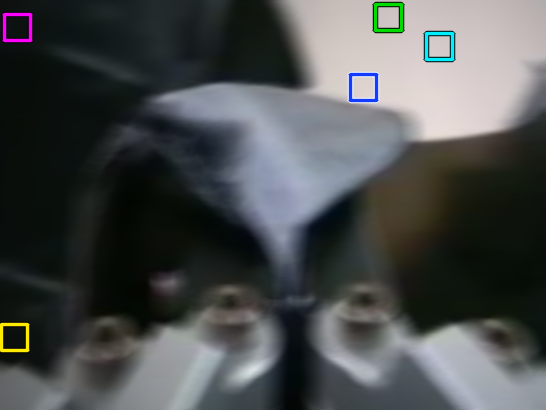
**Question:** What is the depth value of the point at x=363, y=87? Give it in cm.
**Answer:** About 64.7 centimetres.

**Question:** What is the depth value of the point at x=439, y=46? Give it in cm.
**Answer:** About 70.4 centimetres.

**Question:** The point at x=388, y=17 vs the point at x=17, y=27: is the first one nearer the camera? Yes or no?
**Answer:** No.

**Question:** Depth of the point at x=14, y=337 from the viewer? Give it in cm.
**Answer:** About 40.5 centimetres.

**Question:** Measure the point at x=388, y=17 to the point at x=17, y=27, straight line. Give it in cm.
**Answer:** About 39.0 centimetres.

